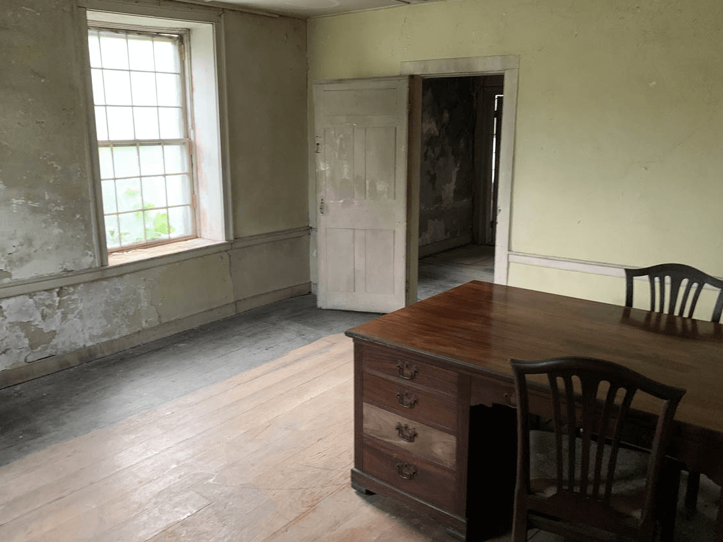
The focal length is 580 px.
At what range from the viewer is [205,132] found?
501 cm

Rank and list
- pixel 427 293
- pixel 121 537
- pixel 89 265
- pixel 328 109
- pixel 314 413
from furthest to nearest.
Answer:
pixel 427 293
pixel 328 109
pixel 89 265
pixel 314 413
pixel 121 537

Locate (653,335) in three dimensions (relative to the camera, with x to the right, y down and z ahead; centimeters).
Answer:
(124, 27, 250)

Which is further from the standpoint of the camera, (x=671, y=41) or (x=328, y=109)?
(x=328, y=109)

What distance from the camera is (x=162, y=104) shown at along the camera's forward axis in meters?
4.84

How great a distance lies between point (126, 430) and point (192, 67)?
10.2 feet

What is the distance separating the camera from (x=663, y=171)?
12.6ft

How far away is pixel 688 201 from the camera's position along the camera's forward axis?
3.77 meters

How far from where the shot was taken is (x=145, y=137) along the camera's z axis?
4.71 metres

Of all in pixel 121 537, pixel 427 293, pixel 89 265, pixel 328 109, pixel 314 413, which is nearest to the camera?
pixel 121 537

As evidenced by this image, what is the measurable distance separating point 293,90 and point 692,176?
3.49 metres

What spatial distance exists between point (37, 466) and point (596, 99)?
407 cm

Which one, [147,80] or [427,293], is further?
[427,293]

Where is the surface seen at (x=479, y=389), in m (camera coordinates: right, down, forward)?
(0.45, 0.45, 2.23)

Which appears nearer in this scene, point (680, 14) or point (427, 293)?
point (680, 14)

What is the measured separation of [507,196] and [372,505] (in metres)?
2.67

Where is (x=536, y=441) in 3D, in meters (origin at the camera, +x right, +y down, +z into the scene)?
(0.69, 0.68, 2.34)

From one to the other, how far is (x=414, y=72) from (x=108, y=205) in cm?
271

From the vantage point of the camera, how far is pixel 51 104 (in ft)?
12.8

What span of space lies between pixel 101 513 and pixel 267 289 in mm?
3159

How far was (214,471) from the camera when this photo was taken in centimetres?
296

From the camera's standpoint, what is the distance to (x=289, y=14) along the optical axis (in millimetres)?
5248

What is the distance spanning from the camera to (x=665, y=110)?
3.77 meters
